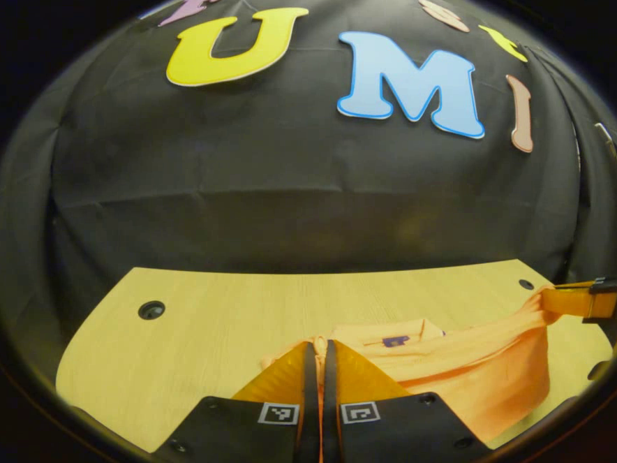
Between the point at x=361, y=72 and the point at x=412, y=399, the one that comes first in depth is the point at x=412, y=399.
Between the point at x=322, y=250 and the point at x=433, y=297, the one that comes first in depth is the point at x=433, y=297.
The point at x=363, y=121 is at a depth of 440 millimeters.
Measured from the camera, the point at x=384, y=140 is 449 millimeters away.
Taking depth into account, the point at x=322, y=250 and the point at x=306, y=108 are 375 millimeters apart.
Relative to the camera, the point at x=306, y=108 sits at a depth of 431 millimeters.
